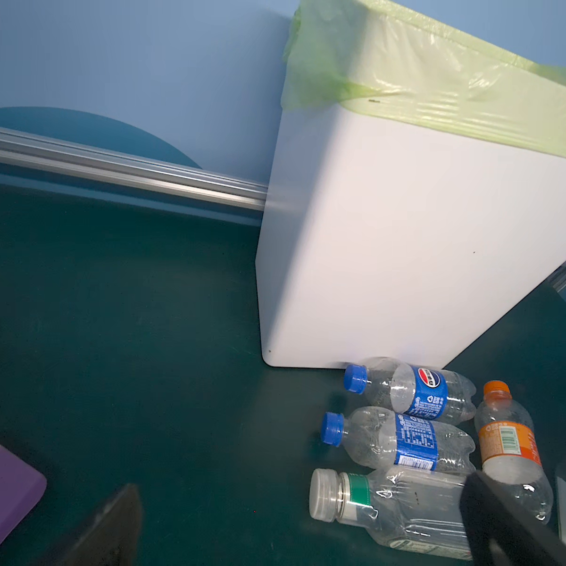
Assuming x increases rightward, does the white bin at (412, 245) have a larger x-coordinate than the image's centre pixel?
yes
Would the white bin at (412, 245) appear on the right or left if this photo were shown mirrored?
left
